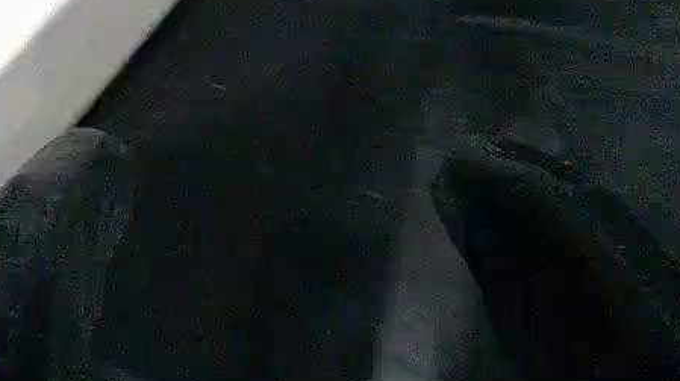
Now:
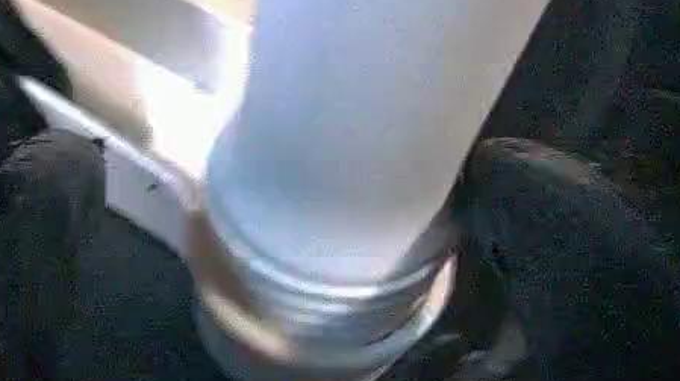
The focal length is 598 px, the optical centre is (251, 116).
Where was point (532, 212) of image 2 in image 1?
on the gripper
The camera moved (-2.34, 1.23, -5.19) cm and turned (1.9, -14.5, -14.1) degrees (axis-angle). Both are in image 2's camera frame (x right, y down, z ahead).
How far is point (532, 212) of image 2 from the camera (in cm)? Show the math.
Match in image 1: it moves with the camera, so can't triangulate
Depth by eye ≈ 7.8 cm
